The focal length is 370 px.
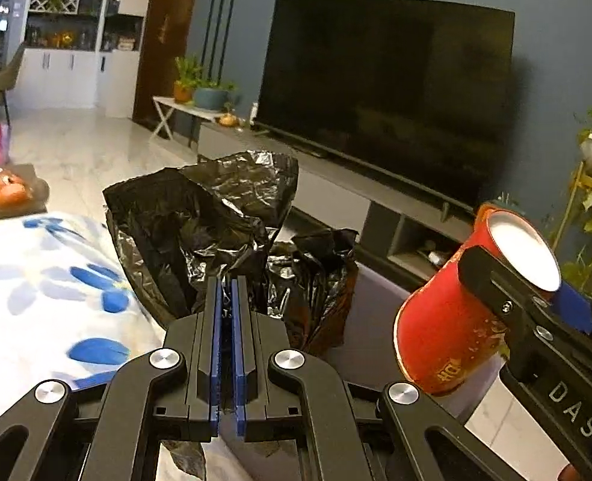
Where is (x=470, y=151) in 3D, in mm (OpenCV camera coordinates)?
(709, -328, 1319)

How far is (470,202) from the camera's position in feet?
4.45

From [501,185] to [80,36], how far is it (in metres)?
4.64

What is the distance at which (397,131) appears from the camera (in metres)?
1.54

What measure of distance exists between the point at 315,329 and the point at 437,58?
1532 mm

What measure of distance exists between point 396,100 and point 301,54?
654mm

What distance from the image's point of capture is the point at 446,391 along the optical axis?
17.0 cm

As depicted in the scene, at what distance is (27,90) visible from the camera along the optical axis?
3.26 meters

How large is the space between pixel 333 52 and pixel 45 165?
1942mm

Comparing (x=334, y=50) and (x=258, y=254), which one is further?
(x=334, y=50)

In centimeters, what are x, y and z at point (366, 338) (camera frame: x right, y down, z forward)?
(8.0, 10.9, 39.2)

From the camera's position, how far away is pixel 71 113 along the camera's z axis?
345.2cm

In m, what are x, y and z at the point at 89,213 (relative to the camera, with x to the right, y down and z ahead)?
(-0.990, -0.117, 1.567)

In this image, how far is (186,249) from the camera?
0.14 metres

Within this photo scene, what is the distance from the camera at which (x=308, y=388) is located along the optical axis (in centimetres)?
7.5

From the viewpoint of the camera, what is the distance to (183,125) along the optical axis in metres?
2.93

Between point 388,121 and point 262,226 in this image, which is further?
point 388,121

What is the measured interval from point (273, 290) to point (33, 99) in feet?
15.74

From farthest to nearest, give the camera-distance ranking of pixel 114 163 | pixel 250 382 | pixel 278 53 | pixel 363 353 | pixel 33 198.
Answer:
pixel 114 163 > pixel 278 53 > pixel 33 198 > pixel 363 353 > pixel 250 382

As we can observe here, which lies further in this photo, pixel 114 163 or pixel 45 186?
pixel 114 163

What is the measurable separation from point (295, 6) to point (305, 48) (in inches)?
11.17

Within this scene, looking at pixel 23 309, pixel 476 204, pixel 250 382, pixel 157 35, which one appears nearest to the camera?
pixel 250 382

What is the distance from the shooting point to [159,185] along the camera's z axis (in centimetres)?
13.6
